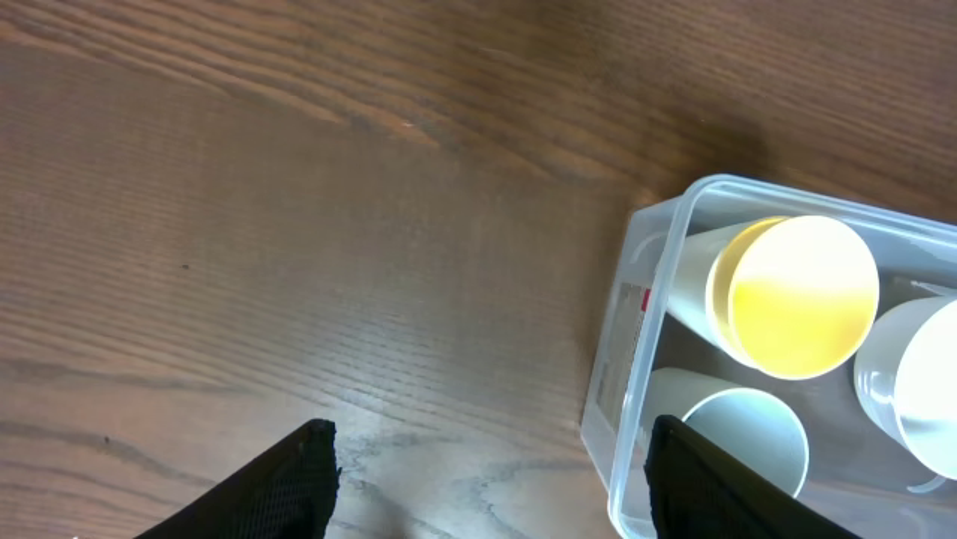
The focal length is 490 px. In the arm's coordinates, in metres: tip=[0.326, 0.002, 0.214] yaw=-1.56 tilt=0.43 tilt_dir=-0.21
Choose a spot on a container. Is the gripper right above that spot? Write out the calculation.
Container: at (869, 491)
Spot straight below the gripper: (447, 307)
Gap right in the image ≈ 0.309 m
Gap up in the image ≈ -0.136 m
Image right, in the arm's axes = (cos(yaw), sin(yaw)) = (cos(-1.56), sin(-1.56)) = (0.011, -1.000)
Image up, in the arm's axes = (-sin(yaw), cos(yaw)) = (1.000, 0.011)
Move = gap right × image right + gap up × image up = 0.309 × (0.011, -1.000) + (-0.136) × (1.000, 0.011) = (-0.133, -0.310) m
Goal = tip + move = (0.326, 0.002) + (-0.133, -0.310) = (0.193, -0.308) m
Distance to move = √((-0.133)² + (-0.310)²) = 0.337 m
Lined up (within 0.02 m)? 0.337 ≥ 0.02, so no
